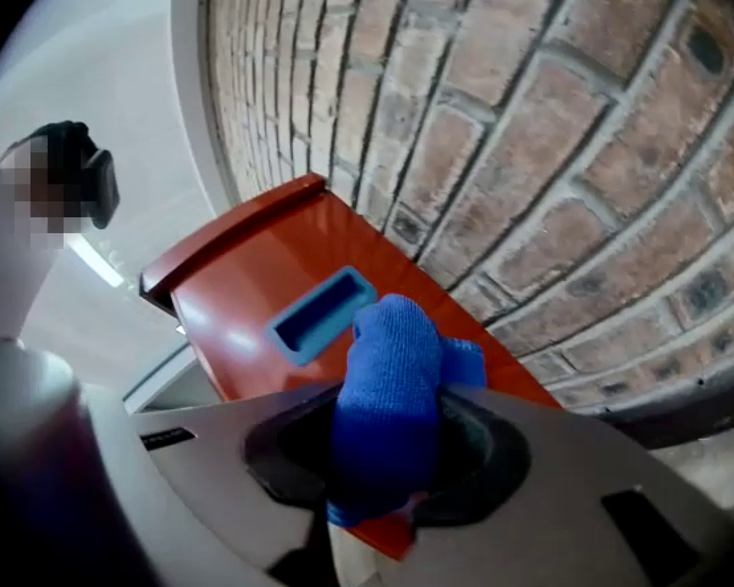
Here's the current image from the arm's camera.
Check: the recessed handle at column 319, row 312 nearer than 200 mm to camera?
yes
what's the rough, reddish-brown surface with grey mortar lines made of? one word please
brick
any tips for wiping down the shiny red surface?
wipe it with light, even pressure using something soft so the glossy finish doesn't get scratched.
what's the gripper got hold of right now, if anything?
it's holding a bunched-up blue cloth between its jaws.
